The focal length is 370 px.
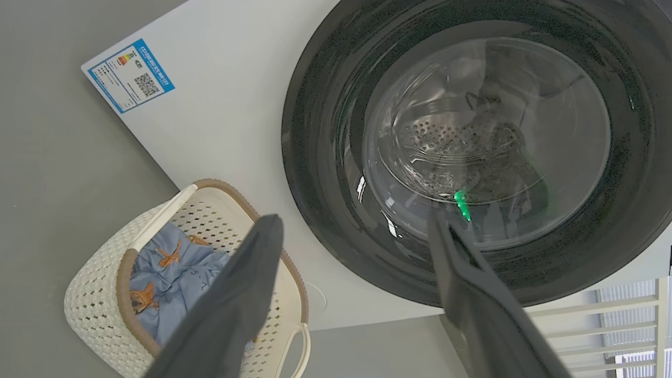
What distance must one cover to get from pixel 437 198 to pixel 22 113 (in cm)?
53.0

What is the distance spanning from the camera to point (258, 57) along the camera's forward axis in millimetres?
416

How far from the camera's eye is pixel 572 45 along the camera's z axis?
0.350m

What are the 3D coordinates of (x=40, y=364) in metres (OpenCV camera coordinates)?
(-0.299, 0.177, 0.399)

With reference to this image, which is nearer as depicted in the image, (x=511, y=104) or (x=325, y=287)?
(x=511, y=104)

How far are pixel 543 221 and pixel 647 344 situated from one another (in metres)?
1.829

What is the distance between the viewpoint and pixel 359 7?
33.8 centimetres

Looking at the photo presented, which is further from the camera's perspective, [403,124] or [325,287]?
[325,287]

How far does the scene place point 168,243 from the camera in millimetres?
495

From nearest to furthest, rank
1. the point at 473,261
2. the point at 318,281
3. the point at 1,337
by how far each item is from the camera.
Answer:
the point at 473,261 → the point at 1,337 → the point at 318,281

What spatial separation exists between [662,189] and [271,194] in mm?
491

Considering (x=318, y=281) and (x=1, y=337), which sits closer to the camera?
(x=1, y=337)

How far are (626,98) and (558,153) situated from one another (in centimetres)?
10.5

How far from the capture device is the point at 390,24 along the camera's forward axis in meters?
0.343

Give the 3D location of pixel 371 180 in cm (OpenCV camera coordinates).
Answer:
(4.9, -1.2, 51.0)

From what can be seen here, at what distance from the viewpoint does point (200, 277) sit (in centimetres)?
51.3

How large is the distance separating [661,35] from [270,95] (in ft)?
1.339

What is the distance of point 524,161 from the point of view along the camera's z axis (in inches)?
18.65

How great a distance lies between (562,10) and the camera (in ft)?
1.049

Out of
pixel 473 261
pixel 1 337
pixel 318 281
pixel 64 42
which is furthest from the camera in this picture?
pixel 318 281

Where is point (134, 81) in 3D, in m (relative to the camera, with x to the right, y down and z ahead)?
(-0.253, -0.135, 0.471)

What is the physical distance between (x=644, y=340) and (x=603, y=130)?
1907 mm

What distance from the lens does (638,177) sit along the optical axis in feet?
1.306
